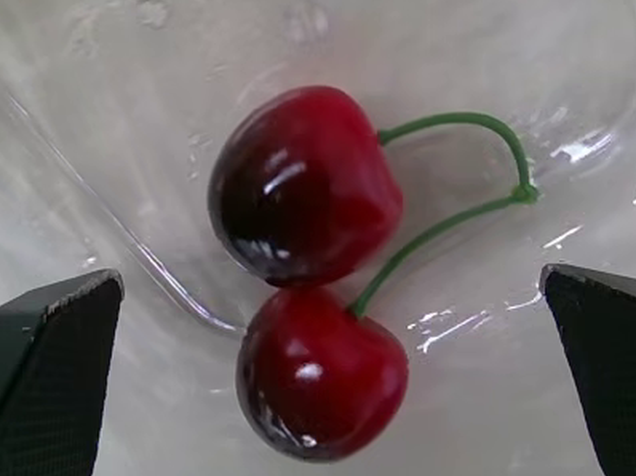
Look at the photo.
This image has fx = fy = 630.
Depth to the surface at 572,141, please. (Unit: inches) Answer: 4.8 inches.
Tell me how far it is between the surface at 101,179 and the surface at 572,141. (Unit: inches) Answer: 3.5 inches.
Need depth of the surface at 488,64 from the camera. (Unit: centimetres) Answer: 11.4 centimetres.
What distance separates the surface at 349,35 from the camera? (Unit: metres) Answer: 0.110 metres.
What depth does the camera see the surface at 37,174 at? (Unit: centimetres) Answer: 11.7 centimetres.
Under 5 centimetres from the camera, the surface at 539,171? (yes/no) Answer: No.
